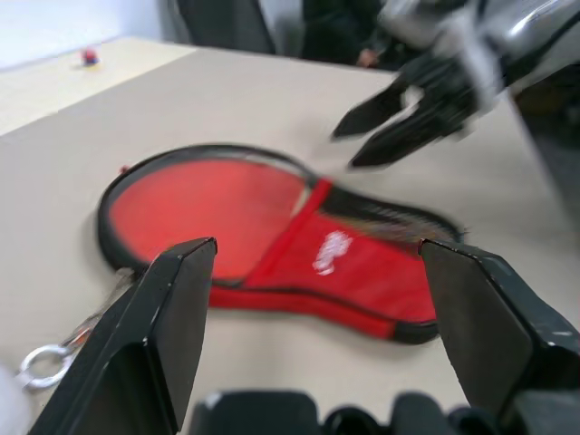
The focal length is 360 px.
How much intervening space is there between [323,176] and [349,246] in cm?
11.6

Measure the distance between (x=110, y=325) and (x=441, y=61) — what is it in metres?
0.260

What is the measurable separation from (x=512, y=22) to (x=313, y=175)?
18.5 cm

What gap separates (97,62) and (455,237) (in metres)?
0.653

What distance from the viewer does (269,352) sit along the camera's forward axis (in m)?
0.197

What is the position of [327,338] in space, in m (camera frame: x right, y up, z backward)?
(0.022, -0.068, -0.205)

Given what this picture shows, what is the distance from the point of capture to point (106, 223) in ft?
0.851

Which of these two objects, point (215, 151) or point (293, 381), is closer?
point (293, 381)

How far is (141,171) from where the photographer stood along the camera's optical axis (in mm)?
320

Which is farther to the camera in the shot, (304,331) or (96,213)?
(96,213)

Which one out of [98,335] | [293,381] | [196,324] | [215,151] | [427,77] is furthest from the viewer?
[215,151]

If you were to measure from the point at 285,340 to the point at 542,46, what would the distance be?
0.842 feet

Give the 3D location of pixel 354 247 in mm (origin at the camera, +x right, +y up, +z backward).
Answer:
(44, -19, -245)

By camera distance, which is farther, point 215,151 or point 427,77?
point 215,151

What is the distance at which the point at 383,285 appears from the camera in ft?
0.715

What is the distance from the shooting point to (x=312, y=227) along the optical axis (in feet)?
0.875

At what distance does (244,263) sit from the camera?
9.47 inches

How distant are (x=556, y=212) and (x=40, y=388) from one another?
397mm

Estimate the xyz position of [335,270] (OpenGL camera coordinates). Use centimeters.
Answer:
(2.9, -3.2, -22.9)

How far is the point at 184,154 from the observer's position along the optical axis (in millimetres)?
347

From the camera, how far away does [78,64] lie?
60.7cm

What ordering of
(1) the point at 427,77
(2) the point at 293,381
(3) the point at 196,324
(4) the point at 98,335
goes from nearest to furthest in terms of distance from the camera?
(4) the point at 98,335 < (3) the point at 196,324 < (2) the point at 293,381 < (1) the point at 427,77

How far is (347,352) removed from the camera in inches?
7.84
